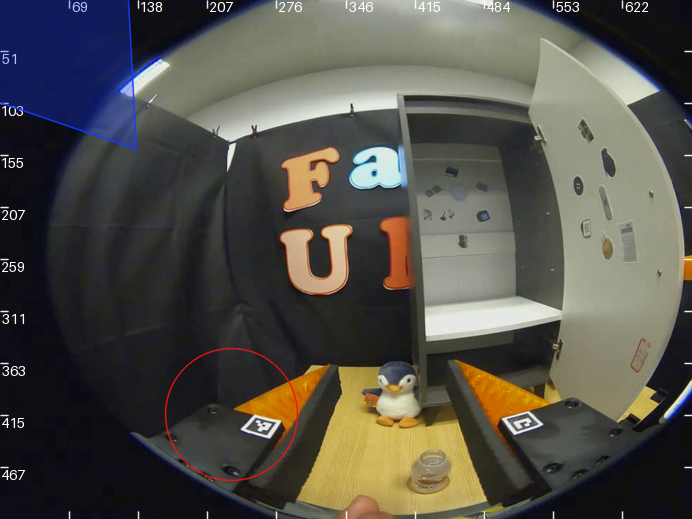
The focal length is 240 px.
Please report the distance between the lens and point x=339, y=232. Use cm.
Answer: 93.7
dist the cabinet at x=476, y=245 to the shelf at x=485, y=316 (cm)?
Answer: 29.3
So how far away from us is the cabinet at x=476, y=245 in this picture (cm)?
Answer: 64.4
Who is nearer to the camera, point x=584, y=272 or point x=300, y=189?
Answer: point x=584, y=272
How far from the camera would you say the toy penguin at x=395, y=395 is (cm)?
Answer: 48.3
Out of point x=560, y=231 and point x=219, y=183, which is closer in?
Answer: point x=560, y=231
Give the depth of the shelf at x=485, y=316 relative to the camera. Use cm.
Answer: 45.9
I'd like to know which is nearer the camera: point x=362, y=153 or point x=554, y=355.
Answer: point x=554, y=355
